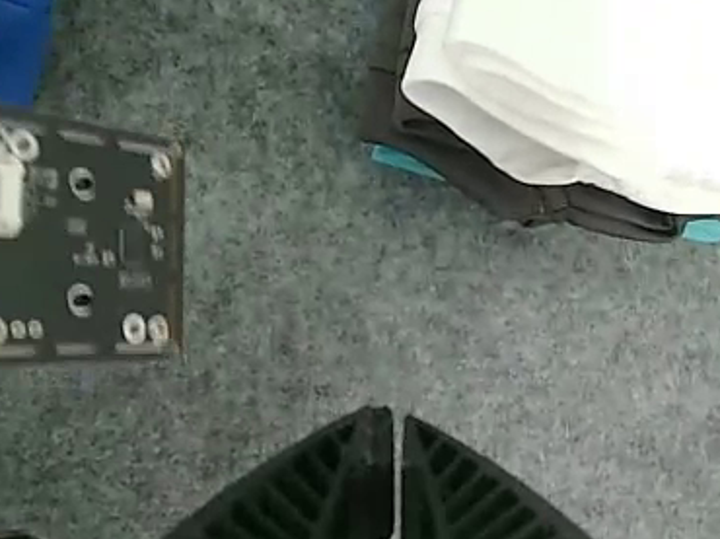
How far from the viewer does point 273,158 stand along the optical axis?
0.849 feet

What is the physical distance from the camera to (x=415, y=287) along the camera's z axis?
10.74 inches

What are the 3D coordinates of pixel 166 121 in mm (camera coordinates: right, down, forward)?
(-53, -41, 251)

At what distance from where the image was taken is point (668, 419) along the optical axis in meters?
0.302

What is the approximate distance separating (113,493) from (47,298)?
12.8 cm

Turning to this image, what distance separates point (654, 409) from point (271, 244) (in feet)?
0.482

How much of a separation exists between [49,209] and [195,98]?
121mm

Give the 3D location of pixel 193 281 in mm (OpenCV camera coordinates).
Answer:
(-47, 3, 255)

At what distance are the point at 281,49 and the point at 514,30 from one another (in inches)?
3.07

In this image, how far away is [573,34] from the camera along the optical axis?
21.2cm

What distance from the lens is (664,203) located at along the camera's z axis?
9.37 inches

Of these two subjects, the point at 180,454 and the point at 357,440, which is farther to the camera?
the point at 180,454

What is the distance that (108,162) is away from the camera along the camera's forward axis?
0.144 metres

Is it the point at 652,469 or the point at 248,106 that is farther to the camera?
the point at 652,469

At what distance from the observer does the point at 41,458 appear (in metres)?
0.245

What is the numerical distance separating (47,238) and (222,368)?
125 mm

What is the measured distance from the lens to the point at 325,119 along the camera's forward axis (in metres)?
0.263

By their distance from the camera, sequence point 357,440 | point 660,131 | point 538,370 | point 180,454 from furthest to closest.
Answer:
1. point 538,370
2. point 180,454
3. point 660,131
4. point 357,440

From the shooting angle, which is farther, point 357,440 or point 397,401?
point 397,401

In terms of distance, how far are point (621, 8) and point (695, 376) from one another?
5.79 inches

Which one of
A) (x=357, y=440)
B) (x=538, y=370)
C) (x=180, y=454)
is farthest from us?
(x=538, y=370)

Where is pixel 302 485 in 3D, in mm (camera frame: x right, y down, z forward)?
(-7, 28, 115)

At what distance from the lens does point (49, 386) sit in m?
0.245
